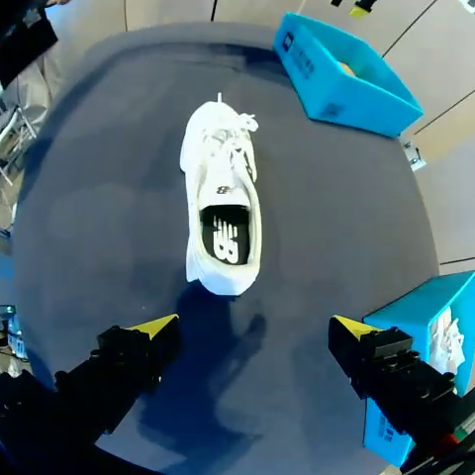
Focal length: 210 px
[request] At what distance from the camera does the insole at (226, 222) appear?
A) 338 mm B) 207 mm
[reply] B
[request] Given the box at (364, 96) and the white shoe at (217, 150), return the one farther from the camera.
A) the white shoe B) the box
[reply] B
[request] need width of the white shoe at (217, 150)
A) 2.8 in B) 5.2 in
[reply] A
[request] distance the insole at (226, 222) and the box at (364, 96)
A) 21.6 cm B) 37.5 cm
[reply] B
